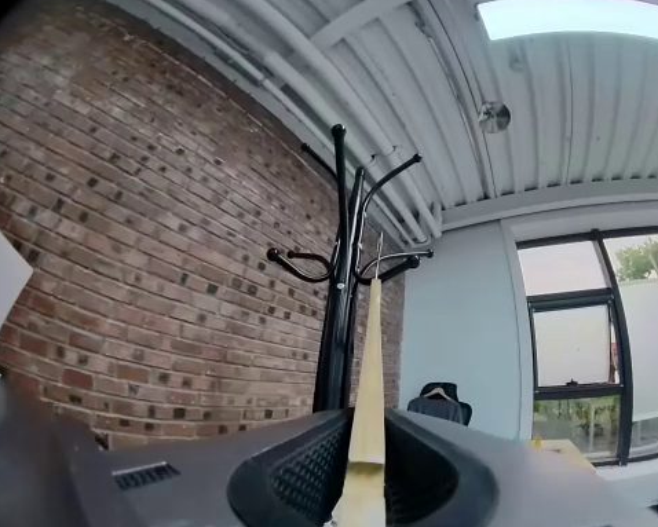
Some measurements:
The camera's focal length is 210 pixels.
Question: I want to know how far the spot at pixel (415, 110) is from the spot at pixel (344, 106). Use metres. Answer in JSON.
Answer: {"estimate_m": 0.55}

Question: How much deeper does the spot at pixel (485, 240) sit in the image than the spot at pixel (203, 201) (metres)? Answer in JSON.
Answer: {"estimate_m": 0.88}

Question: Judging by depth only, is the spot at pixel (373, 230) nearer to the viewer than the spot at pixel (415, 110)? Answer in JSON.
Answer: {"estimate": false}

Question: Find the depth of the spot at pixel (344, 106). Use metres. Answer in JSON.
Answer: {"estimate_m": 1.20}

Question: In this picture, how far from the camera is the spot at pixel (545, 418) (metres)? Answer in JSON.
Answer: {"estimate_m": 0.83}

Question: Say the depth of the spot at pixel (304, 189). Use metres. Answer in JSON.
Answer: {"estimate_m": 1.27}

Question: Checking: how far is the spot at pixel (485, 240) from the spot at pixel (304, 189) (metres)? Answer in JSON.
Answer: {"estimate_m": 1.72}

